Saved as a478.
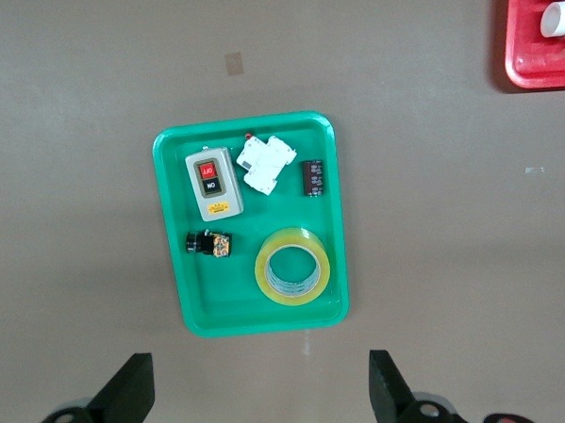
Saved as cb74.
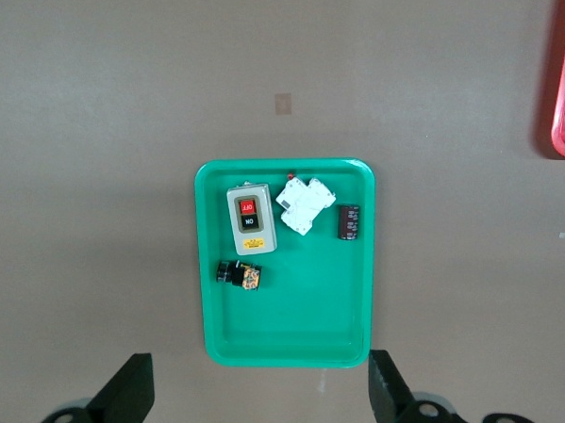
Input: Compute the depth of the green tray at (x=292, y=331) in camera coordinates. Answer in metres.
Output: Its depth is about 0.60 m.
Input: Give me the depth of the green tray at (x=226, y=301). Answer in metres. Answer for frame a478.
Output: Around 0.60 m.
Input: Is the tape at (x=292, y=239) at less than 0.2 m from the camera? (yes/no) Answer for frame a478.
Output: No
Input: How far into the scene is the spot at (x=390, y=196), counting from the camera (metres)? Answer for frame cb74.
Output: 0.55 m.
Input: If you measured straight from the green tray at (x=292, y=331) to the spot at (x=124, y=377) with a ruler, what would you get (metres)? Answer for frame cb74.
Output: Around 0.50 m.
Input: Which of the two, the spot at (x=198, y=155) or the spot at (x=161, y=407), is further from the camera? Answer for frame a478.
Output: I think the spot at (x=161, y=407).
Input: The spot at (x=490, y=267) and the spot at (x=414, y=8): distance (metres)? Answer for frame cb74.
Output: Roughly 0.40 m.
